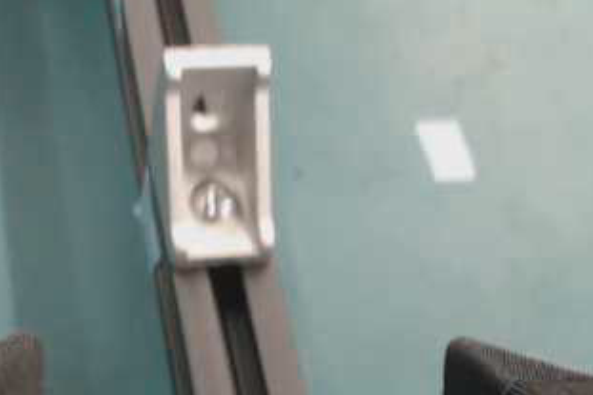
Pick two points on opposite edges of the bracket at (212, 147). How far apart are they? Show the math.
Physical size ~ 3.8 cm
Edge pixels: (210, 44), (215, 265)
Size in the image = sqrt((215 - 210)**2 + (265 - 44)**2) = 221 px
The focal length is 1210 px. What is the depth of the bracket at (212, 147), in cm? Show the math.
Depth = focal length * physical size / size in the image = 1210 * 3.8 / 221 = 20.8 cm
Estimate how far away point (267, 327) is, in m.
0.211
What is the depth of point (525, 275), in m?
0.271
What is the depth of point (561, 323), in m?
0.265
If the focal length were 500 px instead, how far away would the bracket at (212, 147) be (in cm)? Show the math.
Depth = focal length * physical size / size in the image = 500 * 3.8 / 221 = 8.6 cm
